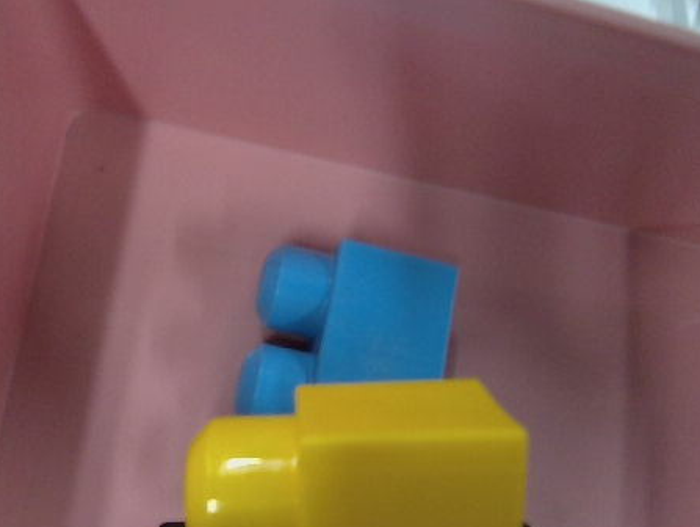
> What's the difference between how far the point at (290, 236) is and how far the yellow block at pixel (360, 515) is from the camera? Tell me briefly.
Just about 0.133 m.
> Now find how far the point at (7, 239) is from the blue block at pixel (379, 317). Tell me briefly.
roughly 0.110 m
